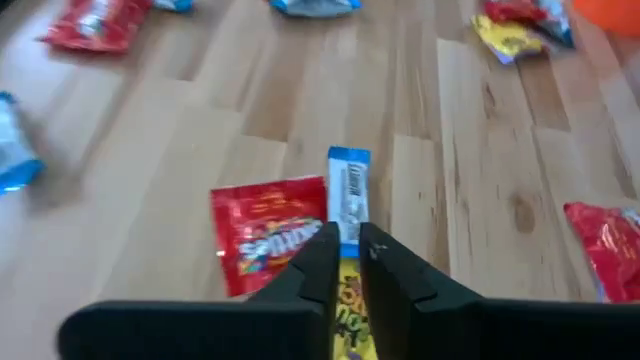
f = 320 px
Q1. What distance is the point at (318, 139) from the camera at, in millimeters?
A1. The point at (318, 139) sits about 269 mm away.

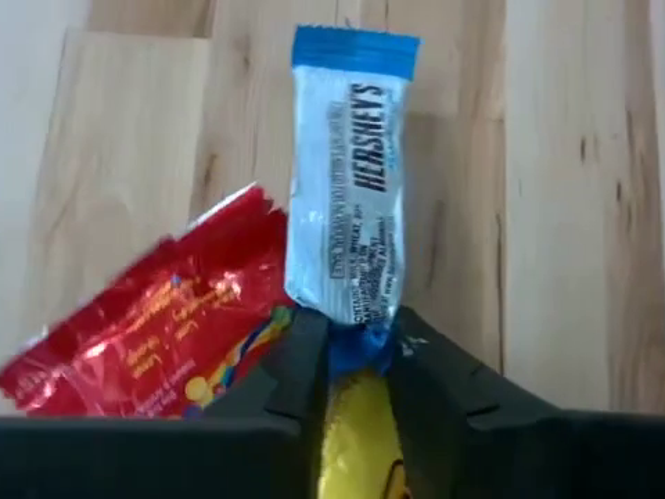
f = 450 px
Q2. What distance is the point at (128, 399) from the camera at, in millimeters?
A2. The point at (128, 399) sits about 107 mm away.

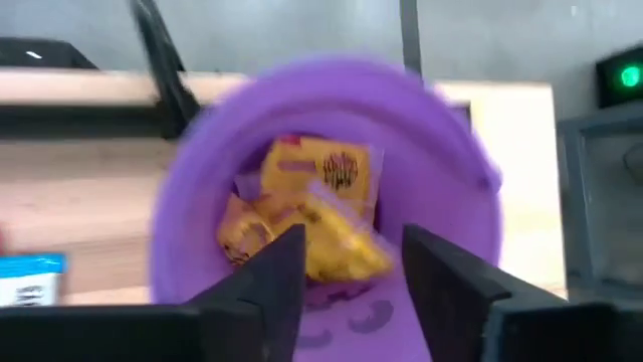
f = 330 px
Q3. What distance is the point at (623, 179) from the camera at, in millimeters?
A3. The point at (623, 179) sits about 1253 mm away.

